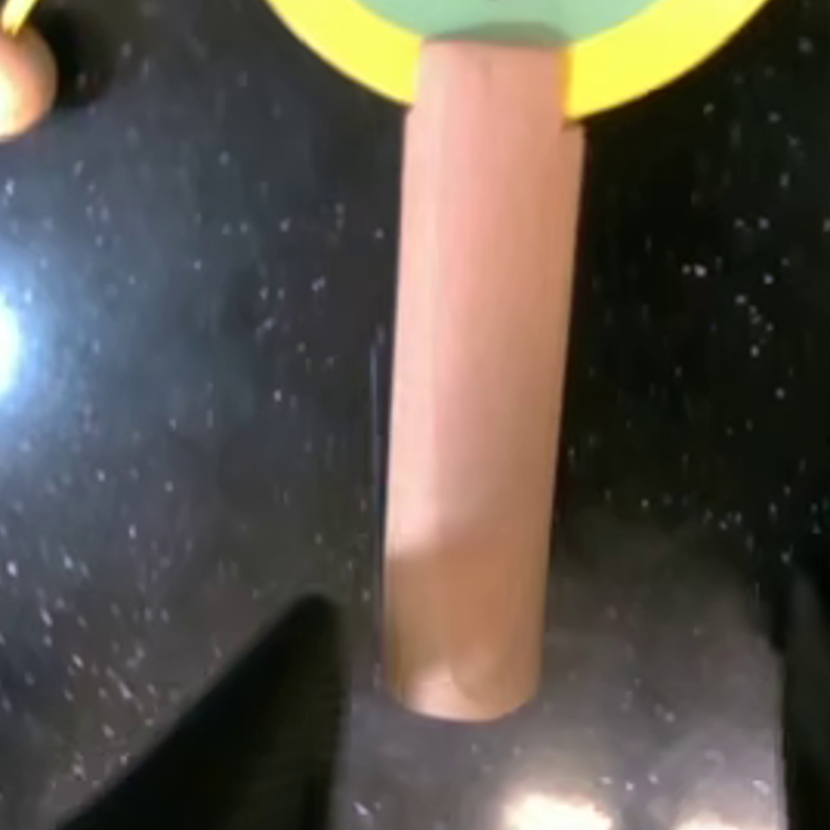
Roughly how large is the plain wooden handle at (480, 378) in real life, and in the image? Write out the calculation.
Actual size ≈ 5.6 cm
Edge pixels: (462, 718), (499, 47)
Size in pixels = √((499 − 462)² + (718 − 47)²) = 672 px
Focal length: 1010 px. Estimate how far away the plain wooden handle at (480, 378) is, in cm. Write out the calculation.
Distance from the camera = focal length × actual size ÷ size in pixels = 1010 × 5.6 ÷ 672 = 8.4 cm
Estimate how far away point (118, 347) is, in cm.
10.7
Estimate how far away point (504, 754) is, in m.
0.112
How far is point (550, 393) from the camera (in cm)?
8.4
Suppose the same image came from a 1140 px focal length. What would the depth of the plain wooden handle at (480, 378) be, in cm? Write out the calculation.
Distance from the camera = focal length × actual size ÷ size in pixels = 1140 × 5.6 ÷ 672 = 9.5 cm
